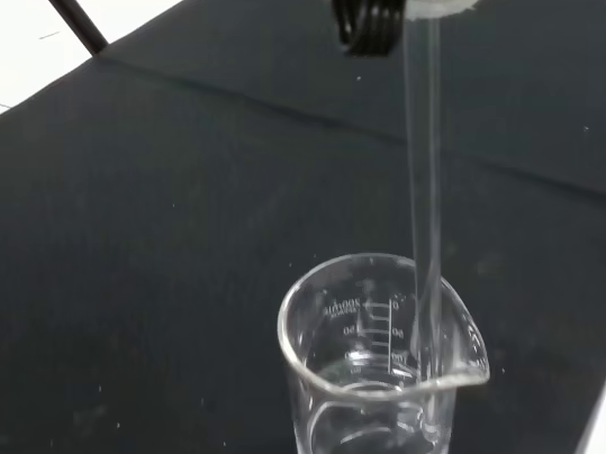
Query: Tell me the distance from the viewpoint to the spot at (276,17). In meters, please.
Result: Approx. 0.648 m.
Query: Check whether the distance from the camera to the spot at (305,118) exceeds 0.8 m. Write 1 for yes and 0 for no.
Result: 0
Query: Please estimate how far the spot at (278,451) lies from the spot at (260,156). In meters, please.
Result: Approx. 0.229 m.
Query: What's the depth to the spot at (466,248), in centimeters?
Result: Approx. 40.9 cm.
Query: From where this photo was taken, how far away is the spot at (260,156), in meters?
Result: Approx. 0.489 m.
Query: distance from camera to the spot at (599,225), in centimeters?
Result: Approx. 41.6 cm.
